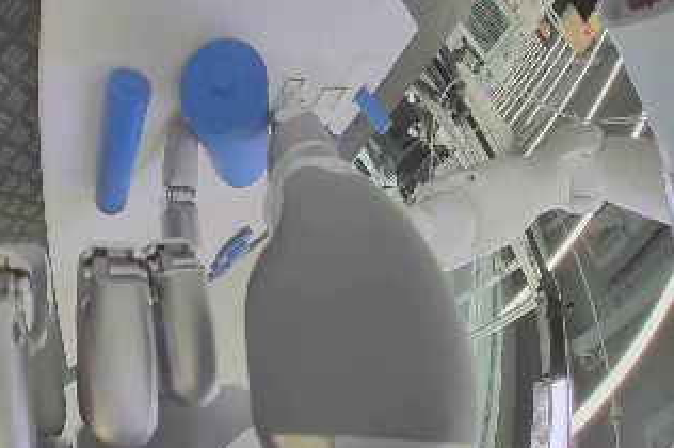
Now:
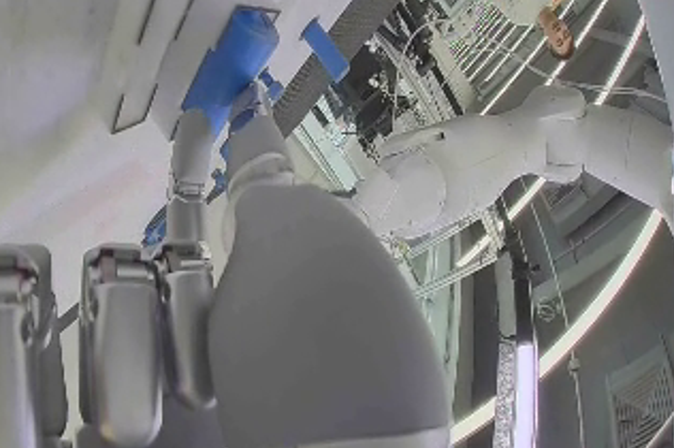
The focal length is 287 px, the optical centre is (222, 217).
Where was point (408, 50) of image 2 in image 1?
[444, 101]
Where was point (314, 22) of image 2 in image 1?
[363, 88]
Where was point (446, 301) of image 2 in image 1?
[488, 354]
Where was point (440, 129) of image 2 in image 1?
[471, 171]
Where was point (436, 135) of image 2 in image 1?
[467, 177]
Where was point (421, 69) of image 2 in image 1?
[456, 118]
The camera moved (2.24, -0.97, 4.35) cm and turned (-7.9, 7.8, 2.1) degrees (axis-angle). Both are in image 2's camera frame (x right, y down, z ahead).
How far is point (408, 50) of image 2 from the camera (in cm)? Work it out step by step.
Match in image 1: (444, 101)
Lens distortion: too large to triangulate
Depth by eye ≈ 61.6 cm
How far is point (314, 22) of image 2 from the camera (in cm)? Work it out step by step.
Match in image 1: (363, 88)
Lens distortion: too large to triangulate
Depth by eye ≈ 21.5 cm
